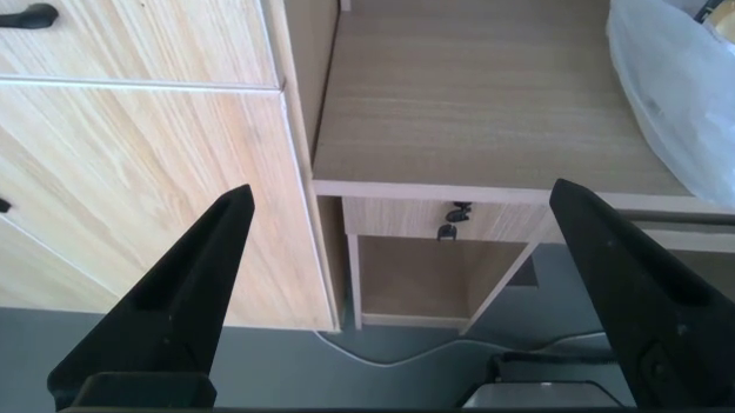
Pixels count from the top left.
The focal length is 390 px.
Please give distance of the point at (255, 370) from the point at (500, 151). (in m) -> about 0.81 metres
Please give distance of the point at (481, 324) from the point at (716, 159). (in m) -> about 0.74 metres
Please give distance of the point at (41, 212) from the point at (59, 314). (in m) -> about 0.73 metres
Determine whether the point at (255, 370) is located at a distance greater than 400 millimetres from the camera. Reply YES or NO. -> YES
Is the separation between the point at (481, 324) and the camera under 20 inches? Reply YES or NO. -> NO
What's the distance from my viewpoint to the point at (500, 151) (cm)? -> about 44 centimetres
